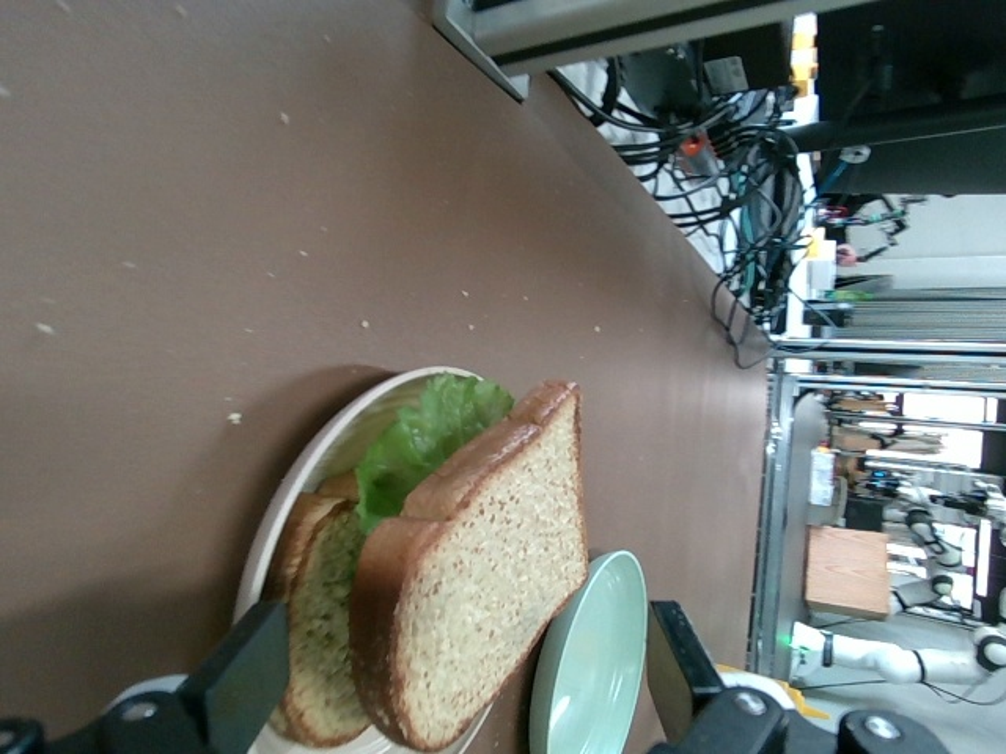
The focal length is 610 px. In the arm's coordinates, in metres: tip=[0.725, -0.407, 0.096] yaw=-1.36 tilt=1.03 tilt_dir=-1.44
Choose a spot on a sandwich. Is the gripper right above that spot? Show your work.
Sandwich: pixel (420, 574)
Spot straight below the gripper: (260, 548)
Error right in the picture ≈ 0.013 m
Error up in the picture ≈ -0.001 m
Picture right, in the arm's axes = (cos(yaw), sin(yaw)) = (cos(-1.36), sin(-1.36)) = (0.209, -0.978)
Picture up, in the arm's axes = (-sin(yaw), cos(yaw)) = (0.978, 0.209)
Move = error right × picture right + error up × picture up = 0.013 × (0.209, -0.978) + (-0.001) × (0.978, 0.209) = (0.002, -0.013) m
Goal = tip + move = (0.725, -0.407) + (0.002, -0.013) = (0.727, -0.420) m
Distance to move = √(0.002² + (-0.013)²) = 0.013 m
Lined up (within 0.02 m)? 0.013 < 0.02, so yes
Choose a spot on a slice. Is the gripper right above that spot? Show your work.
Slice: pixel (466, 577)
Spot straight below the gripper: (260, 548)
Error right in the picture ≈ 0.037 m
Error up in the picture ≈ -0.012 m
Picture right, in the arm's axes = (cos(yaw), sin(yaw)) = (cos(-1.36), sin(-1.36)) = (0.209, -0.978)
Picture up, in the arm's axes = (-sin(yaw), cos(yaw)) = (0.978, 0.209)
Move = error right × picture right + error up × picture up = 0.037 × (0.209, -0.978) + (-0.012) × (0.978, 0.209) = (-0.004, -0.039) m
Goal = tip + move = (0.725, -0.407) + (-0.004, -0.039) = (0.721, -0.446) m
Distance to move = √((-0.004)² + (-0.039)²) = 0.039 m
Lined up (within 0.02 m)? 0.039 ≥ 0.02, so no
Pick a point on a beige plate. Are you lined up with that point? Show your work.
Beige plate: pixel (348, 435)
Spot straight below the gripper: (260, 548)
Error right in the picture ≈ 0.043 m
Error up in the picture ≈ 0.031 m
Picture right, in the arm's axes = (cos(yaw), sin(yaw)) = (cos(-1.36), sin(-1.36)) = (0.209, -0.978)
Picture up, in the arm's axes = (-sin(yaw), cos(yaw)) = (0.978, 0.209)
Move = error right × picture right + error up × picture up = 0.043 × (0.209, -0.978) + 0.031 × (0.978, 0.209) = (0.039, -0.036) m
Goal = tip + move = (0.725, -0.407) + (0.039, -0.036) = (0.764, -0.443) m
Distance to move = √(0.039² + (-0.036)²) = 0.053 m
Lined up (within 0.02 m)? 0.053 ≥ 0.02, so no
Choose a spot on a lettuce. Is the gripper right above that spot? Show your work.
Lettuce: pixel (459, 407)
Spot straight below the gripper: (260, 548)
Error right in the picture ≈ 0.096 m
Error up in the picture ≈ 0.034 m
Picture right, in the arm's axes = (cos(yaw), sin(yaw)) = (cos(-1.36), sin(-1.36)) = (0.209, -0.978)
Picture up, in the arm's axes = (-sin(yaw), cos(yaw)) = (0.978, 0.209)
Move = error right × picture right + error up × picture up = 0.096 × (0.209, -0.978) + 0.034 × (0.978, 0.209) = (0.053, -0.087) m
Goal = tip + move = (0.725, -0.407) + (0.053, -0.087) = (0.778, -0.494) m
Distance to move = √(0.053² + (-0.087)²) = 0.102 m
Lined up (within 0.02 m)? 0.102 ≥ 0.02, so no
